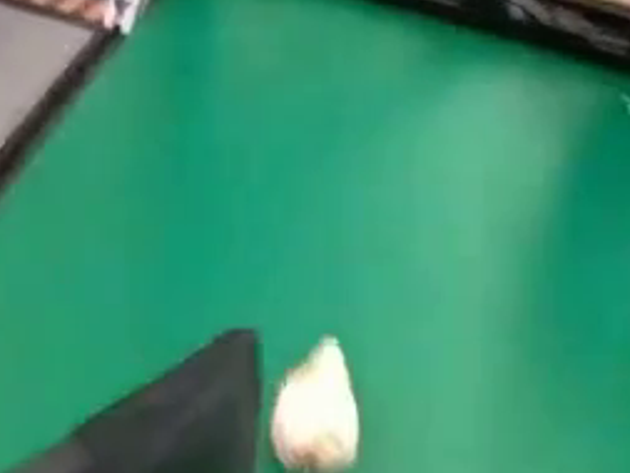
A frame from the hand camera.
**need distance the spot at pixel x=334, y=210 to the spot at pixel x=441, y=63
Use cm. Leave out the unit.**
16.9

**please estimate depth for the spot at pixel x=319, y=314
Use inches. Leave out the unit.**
16.2

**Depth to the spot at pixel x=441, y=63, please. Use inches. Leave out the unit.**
22.3

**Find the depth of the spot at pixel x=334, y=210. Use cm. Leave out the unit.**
46.0

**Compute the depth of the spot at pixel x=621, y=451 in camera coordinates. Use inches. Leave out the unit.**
14.9

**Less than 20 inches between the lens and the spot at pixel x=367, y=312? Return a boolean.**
True

